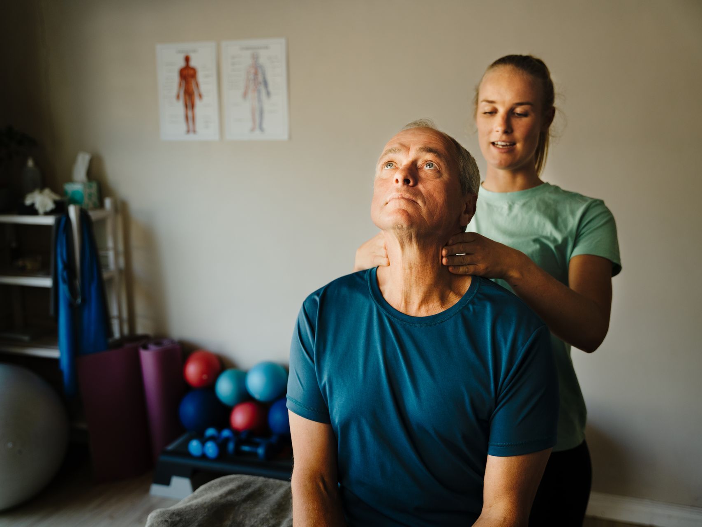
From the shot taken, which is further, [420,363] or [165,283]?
[165,283]

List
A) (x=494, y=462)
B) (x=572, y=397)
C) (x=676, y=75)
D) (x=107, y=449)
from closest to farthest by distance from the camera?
(x=494, y=462), (x=572, y=397), (x=676, y=75), (x=107, y=449)

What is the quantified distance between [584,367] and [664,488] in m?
0.69

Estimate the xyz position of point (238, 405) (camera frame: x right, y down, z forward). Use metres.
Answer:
(-0.60, 0.76, 3.03)

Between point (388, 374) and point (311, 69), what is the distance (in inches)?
86.3

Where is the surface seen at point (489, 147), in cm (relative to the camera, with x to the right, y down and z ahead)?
(33, -28, 137)

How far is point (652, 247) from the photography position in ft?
8.56

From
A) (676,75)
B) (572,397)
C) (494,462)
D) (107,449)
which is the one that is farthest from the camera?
(107,449)

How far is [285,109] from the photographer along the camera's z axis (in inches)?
117

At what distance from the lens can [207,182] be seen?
315 cm

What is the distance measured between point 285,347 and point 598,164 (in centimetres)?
185

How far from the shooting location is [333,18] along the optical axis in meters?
2.85

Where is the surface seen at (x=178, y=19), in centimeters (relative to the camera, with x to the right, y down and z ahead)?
(-94, -132, 305)

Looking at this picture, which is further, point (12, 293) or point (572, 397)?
point (12, 293)

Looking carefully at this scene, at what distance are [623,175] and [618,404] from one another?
1.07m

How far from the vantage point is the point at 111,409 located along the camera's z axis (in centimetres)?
296

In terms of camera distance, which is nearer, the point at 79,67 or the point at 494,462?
the point at 494,462

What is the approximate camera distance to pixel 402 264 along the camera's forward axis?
1.18m

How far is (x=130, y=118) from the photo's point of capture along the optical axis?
3219mm

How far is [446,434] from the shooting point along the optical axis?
1086 mm

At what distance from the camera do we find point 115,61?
10.5ft

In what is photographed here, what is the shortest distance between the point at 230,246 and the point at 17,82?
5.36ft

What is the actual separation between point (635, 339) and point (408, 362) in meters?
1.98
